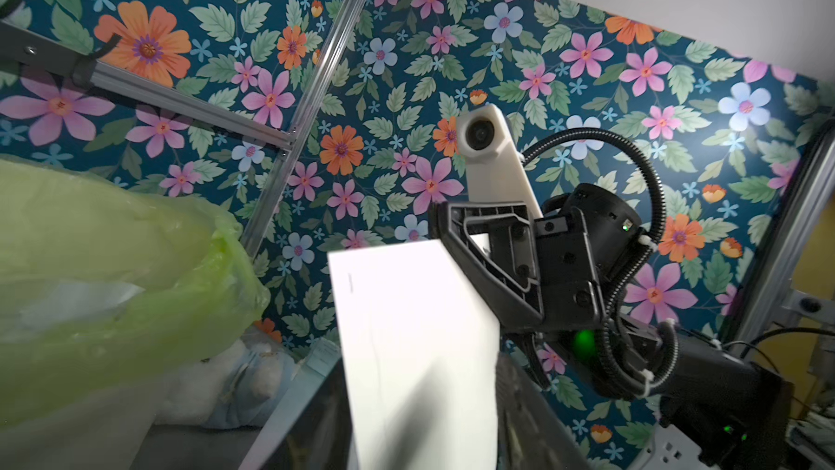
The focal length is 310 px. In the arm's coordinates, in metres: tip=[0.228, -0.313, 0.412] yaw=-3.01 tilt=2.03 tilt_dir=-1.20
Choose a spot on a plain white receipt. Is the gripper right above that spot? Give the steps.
Plain white receipt: pixel (415, 346)
Where the gripper would land: (422, 390)
Offset right in the image ≈ -0.007 m
Offset up in the image ≈ 0.004 m
Image right, in the arm's axes = (cos(yaw), sin(yaw)) = (cos(-3.01), sin(-3.01)) = (-0.991, -0.131)
Image up, in the arm's axes = (-sin(yaw), cos(yaw)) = (0.131, -0.991)
Move = offset right × image right + offset up × image up = -0.007 × (-0.991, -0.131) + 0.004 × (0.131, -0.991) = (0.007, -0.003) m
Goal = tip + move = (0.228, -0.313) + (0.007, -0.003) = (0.235, -0.316) m
Length of the move = √(0.007² + (-0.003)²) = 0.008 m
Lined up (within 0.02 m)? 0.008 < 0.02, so yes
